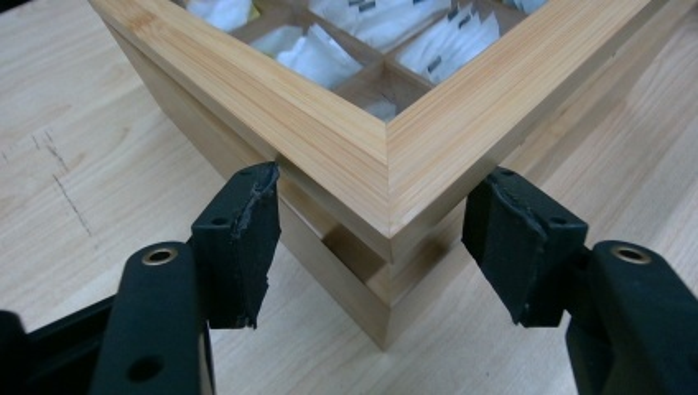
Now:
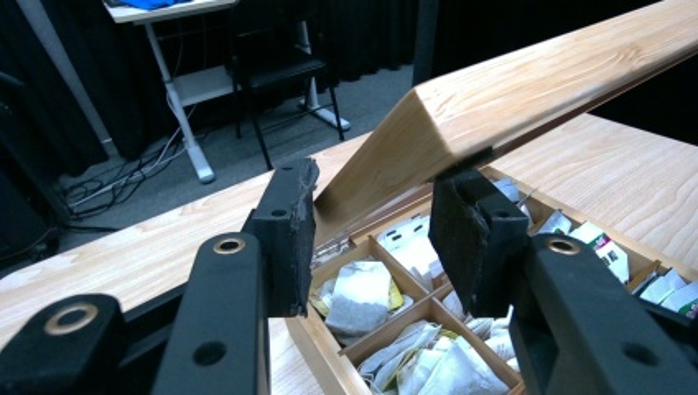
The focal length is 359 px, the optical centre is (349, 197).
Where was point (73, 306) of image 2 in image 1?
on the gripper
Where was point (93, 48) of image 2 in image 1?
out of view
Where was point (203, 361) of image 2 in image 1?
on the gripper
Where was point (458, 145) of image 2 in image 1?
moved
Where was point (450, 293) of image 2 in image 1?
[317, 6]
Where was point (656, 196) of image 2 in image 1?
out of view
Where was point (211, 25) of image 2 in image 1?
out of view
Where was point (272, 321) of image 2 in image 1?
[141, 102]
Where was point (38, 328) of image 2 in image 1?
on the gripper
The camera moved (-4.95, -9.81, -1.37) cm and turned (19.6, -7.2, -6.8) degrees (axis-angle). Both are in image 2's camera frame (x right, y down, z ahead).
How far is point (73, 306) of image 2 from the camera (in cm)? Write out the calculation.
Same point in image 1: it moves with the camera, so can't triangulate
Depth by eye ≈ 6.0 cm
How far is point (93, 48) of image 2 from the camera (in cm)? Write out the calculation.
Same point in image 1: out of view, so can't triangulate
Depth by eye ≈ 163.3 cm
